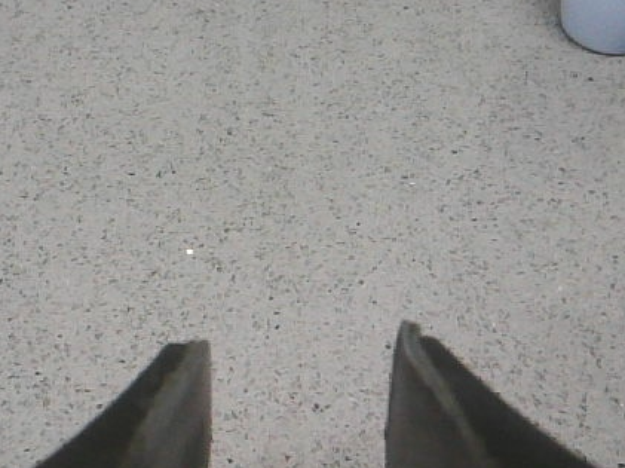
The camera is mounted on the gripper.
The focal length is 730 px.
Operator: Is the gap between the camera and the spot at (43, 33) smaller than 88 cm?
Robot: yep
Operator: What's the 3D distance the spot at (564, 232) to the spot at (478, 76)? Tell me briefly.
Robot: Close to 11.0 cm.
Operator: Tell me the distance from the camera to the spot at (60, 361). Answer in a sentence.
Robot: The depth is 30.4 cm.
Operator: What distance separates the spot at (564, 232) from the camera? Tell me briefly.
Robot: Close to 34.6 cm.
Operator: Distance between the spot at (88, 42) and the spot at (315, 450) please
Tell me briefly.
Robot: approx 27.3 cm
Operator: How do the spot at (315, 450) and the spot at (88, 42) compare, which is closer to the camera? Answer in a sentence.
Robot: The closer one is the spot at (315, 450).
